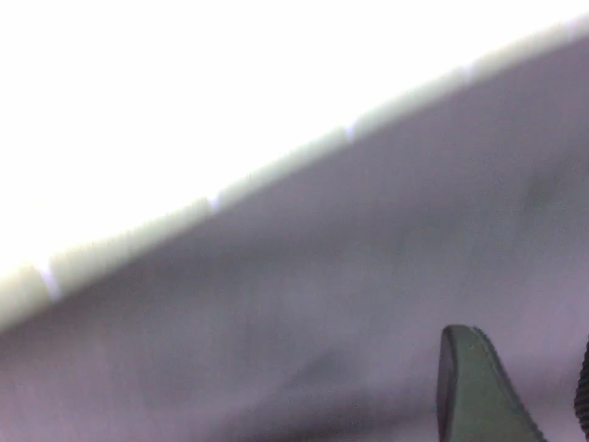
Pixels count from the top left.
In the real scene, the surface at 147,382 and the surface at 486,287 are separated by 114 millimetres, point to point.
From the lens, the surface at 127,306 is about 152 millimetres away.
The segment joining the surface at 89,189 and the surface at 127,306 has a length of 33 millimetres.
The surface at 502,143 is at a depth of 194 millimetres.
